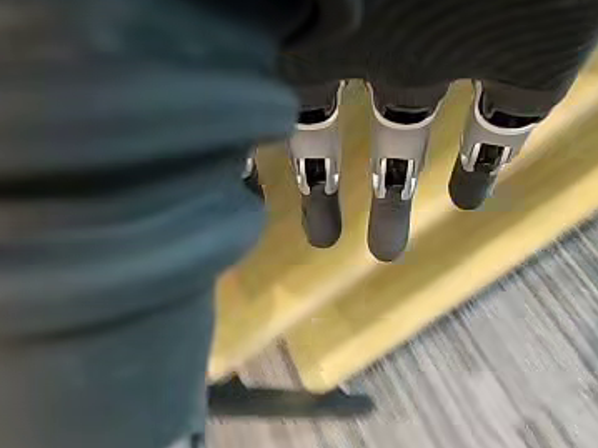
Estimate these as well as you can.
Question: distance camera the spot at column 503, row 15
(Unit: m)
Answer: approx. 0.066 metres

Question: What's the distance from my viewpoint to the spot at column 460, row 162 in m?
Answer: approx. 0.154 metres

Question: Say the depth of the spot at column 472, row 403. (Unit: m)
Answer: approx. 0.562 metres

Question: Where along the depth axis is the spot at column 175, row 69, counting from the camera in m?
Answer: approx. 0.048 metres

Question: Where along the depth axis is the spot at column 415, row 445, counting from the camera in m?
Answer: approx. 0.586 metres

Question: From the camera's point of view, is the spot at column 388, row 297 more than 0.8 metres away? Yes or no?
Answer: no

